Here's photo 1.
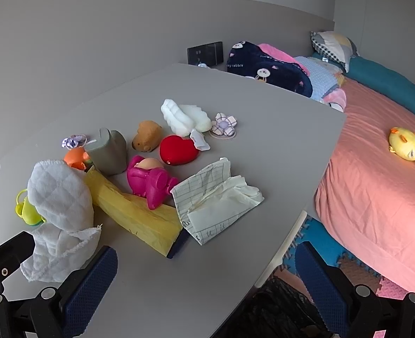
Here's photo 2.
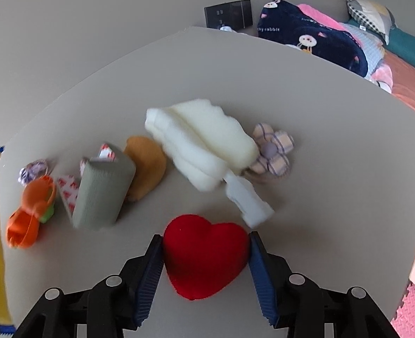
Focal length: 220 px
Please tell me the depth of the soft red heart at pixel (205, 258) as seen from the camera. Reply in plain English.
Approximately 3.8 inches.
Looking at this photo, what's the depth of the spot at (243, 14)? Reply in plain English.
About 18.9 inches from the camera.
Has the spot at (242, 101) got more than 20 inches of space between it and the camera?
No
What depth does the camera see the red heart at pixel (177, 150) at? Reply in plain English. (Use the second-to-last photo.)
It's about 10.0 inches away.
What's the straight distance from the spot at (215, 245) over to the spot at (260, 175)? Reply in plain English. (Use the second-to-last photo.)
Looks like 4.1 inches.
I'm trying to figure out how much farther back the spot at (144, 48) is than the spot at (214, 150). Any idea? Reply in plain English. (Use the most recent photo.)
Something like 8.8 inches.
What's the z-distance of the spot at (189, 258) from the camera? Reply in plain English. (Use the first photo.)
About 6.9 inches from the camera.
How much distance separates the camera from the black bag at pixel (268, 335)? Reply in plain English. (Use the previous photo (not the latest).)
About 24.3 inches.
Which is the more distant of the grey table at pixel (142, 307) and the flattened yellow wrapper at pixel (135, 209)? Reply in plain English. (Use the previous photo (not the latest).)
The flattened yellow wrapper.
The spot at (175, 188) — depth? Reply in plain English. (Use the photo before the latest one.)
Around 7.2 inches.
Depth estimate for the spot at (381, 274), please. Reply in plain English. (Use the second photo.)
Looks like 3.8 inches.
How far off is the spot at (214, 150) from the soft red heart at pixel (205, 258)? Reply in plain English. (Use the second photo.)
It comes to 2.6 inches.
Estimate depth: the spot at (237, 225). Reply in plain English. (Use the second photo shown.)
Its depth is about 4.4 inches.
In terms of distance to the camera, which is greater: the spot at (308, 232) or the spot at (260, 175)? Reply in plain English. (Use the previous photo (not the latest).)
Looks like the spot at (308, 232).
